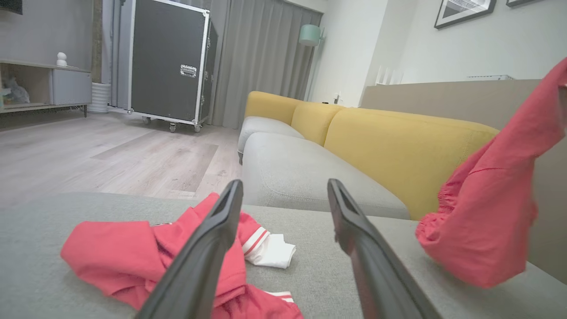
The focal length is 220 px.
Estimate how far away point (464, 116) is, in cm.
98.6
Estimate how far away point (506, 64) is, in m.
1.04
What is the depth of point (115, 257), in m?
0.20
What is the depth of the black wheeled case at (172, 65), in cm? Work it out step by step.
Actual size ≈ 73.1 cm
Opposite edges: (129, 63), (205, 68)
Apparent size = √((205 - 129)² + (68 - 63)²) = 76 px
Depth = focal length × actual size / apparent size = 220 × 73.1 / 76 = 211.6 cm
